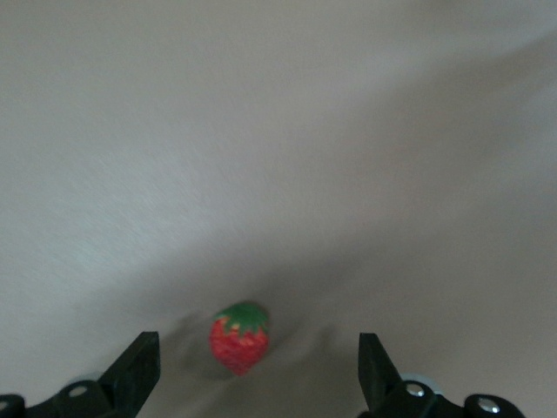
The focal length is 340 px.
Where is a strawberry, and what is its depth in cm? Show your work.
Position in the image: (238, 339)
Endpoints: (216, 359), (263, 312)
Size in pixels = √((263 - 216)² + (359 - 312)²) = 66 px
Actual size ≈ 3.5 cm
Distance = focal length · actual size / size in pixels = 340 · 3.5 / 66 = 18.0 cm
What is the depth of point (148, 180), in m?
0.194
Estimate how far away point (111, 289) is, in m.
0.182
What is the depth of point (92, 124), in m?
0.190
